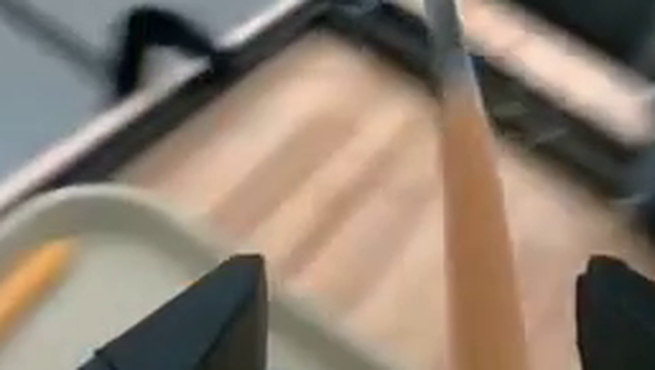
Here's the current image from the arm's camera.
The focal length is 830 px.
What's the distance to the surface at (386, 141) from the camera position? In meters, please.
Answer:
About 0.661 m.
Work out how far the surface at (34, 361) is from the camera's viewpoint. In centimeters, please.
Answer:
About 46.2 cm.
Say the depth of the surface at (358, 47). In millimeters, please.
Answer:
About 732 mm.
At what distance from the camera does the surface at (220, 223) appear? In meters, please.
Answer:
About 0.561 m.
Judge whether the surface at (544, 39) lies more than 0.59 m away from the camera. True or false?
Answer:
True.
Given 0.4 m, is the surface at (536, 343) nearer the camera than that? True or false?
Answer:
False.
